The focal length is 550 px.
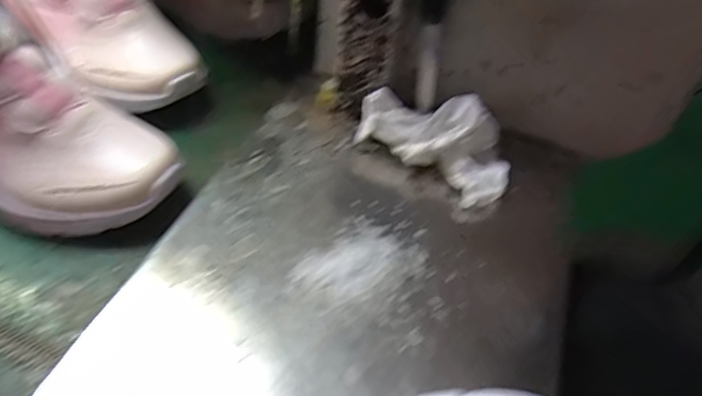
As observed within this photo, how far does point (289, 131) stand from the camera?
1.324 feet

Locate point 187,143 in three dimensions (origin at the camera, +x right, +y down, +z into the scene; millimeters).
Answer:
(-131, -44, 439)

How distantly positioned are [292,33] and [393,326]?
9.83 inches

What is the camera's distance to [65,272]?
34.1cm

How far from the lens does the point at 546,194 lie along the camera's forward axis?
1.286ft

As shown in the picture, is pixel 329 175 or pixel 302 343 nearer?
pixel 302 343

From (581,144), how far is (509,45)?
0.102m

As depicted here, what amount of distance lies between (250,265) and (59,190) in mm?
129

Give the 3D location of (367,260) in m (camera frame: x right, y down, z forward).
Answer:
(0.010, 0.037, 0.329)

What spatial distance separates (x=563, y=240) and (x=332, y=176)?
16.2 cm

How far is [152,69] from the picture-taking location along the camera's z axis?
41.9 centimetres

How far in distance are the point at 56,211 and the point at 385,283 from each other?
8.20 inches

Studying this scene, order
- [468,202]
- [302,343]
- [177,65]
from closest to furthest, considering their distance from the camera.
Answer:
1. [302,343]
2. [468,202]
3. [177,65]

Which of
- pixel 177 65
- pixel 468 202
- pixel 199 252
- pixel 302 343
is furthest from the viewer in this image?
pixel 177 65

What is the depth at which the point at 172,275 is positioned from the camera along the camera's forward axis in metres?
0.311

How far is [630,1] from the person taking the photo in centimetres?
33.7

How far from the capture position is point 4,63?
12.90 inches

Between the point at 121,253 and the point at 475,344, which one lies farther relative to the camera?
the point at 121,253

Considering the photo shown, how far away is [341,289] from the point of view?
312 mm

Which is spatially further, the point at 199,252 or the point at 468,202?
the point at 468,202

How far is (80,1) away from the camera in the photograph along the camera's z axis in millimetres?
419

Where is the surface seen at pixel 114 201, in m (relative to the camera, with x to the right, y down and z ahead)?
(-0.148, 0.002, 0.342)
